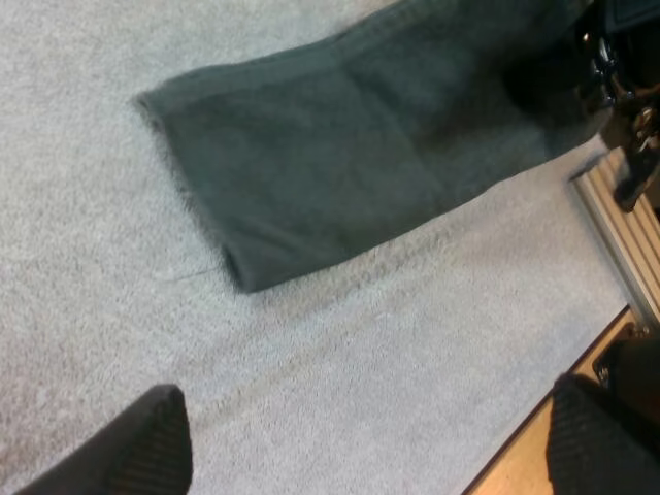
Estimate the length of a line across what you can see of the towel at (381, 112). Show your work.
Physical span ≈ 14.4 cm
Endpoints: (351, 26), (420, 223)
Span in pixels = √((420 - 351)² + (223 - 26)²) = 209 px
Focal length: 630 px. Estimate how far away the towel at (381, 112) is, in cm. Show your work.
Distance from the camera = focal length · physical span / span in pixels = 630 · 14.4 / 209 = 43.4 cm
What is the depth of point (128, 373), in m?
0.30
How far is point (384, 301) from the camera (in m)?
0.40
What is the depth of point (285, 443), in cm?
34.2
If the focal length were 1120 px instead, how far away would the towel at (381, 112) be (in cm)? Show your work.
Distance from the camera = focal length · physical span / span in pixels = 1120 · 14.4 / 209 = 77.2 cm
